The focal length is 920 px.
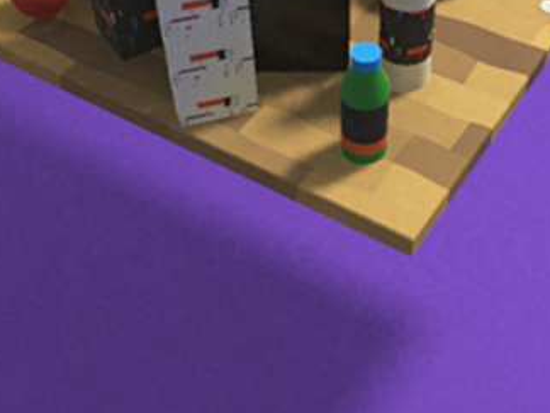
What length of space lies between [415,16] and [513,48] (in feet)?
0.604

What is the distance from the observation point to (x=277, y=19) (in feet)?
3.298

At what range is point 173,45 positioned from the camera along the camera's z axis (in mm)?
928

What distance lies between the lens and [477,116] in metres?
1.001

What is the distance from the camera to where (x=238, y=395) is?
1.824 meters

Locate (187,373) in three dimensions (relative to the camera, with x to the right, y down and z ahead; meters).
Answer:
(-0.171, 0.326, 1.862)

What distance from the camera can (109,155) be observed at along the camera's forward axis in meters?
2.257

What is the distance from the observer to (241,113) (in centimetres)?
102.1

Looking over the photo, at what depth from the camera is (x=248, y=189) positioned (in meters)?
2.162

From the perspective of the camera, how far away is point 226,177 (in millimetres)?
2190

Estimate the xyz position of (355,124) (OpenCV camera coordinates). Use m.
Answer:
(0.081, -0.082, 0.923)

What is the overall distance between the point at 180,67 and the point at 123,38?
147 millimetres

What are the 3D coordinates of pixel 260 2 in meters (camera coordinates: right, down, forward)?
(-0.016, -0.220, 0.989)

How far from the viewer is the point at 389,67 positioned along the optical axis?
101.2cm
